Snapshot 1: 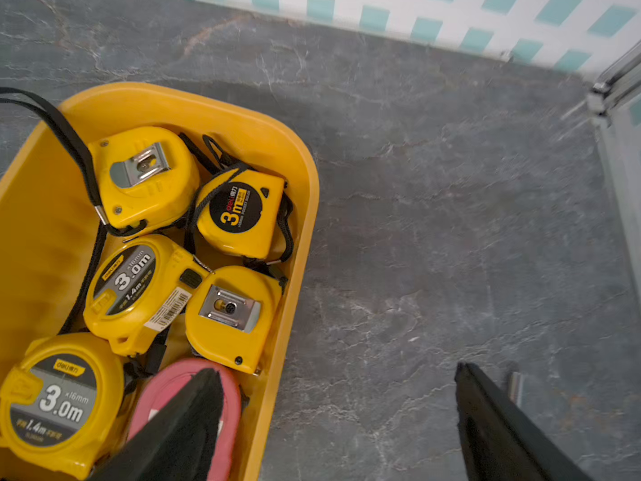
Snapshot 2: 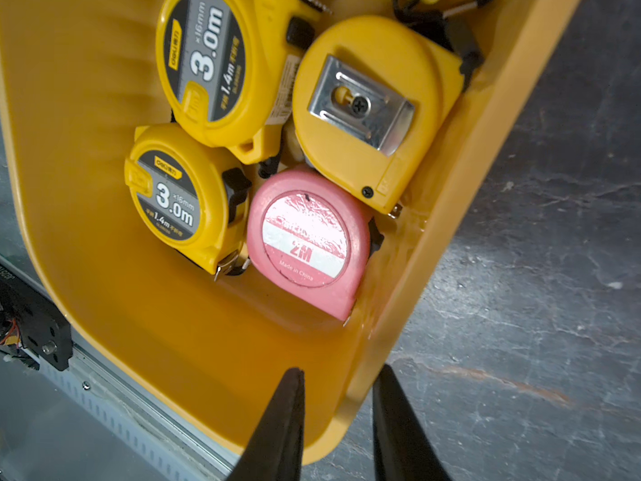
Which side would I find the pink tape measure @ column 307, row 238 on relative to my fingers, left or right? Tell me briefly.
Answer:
I'm going with left.
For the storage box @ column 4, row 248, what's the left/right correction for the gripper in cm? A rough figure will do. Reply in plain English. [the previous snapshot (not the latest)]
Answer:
18 cm left to line up with the storage box @ column 4, row 248.
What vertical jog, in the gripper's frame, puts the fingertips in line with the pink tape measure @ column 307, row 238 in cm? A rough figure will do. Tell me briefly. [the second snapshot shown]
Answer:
Moving 2 cm up aligns it.
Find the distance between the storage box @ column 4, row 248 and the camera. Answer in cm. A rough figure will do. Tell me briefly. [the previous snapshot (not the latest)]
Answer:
17 cm or so.
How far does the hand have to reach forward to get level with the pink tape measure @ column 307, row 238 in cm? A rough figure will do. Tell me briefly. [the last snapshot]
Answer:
Something like 5 cm.
